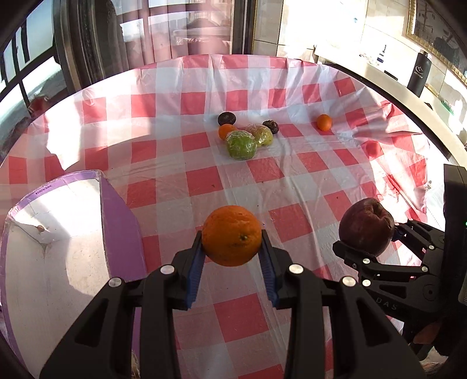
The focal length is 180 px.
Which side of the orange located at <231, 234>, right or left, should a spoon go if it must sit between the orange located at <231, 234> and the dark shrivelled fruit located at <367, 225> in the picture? right
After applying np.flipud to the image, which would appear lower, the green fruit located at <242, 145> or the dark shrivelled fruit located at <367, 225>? the green fruit
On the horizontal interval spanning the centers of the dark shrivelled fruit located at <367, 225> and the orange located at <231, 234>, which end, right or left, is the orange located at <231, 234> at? left
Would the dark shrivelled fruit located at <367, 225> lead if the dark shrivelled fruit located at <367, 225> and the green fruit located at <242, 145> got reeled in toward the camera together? yes
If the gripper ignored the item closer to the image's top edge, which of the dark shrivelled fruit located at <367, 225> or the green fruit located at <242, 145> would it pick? the dark shrivelled fruit
